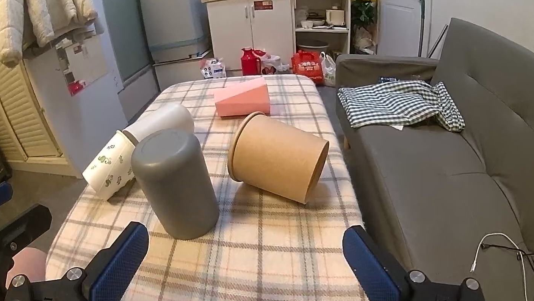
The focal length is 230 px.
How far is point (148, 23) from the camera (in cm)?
166.7
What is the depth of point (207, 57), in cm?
191.1
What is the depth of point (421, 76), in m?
0.860
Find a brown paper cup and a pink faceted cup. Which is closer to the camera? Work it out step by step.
Brown paper cup: at (277, 158), depth ~ 22.9 cm
Pink faceted cup: at (242, 100), depth ~ 40.3 cm
Comparison: 22.9 < 40.3
Closer to the camera: brown paper cup
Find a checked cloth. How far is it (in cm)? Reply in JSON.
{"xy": [398, 103], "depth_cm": 75.5}
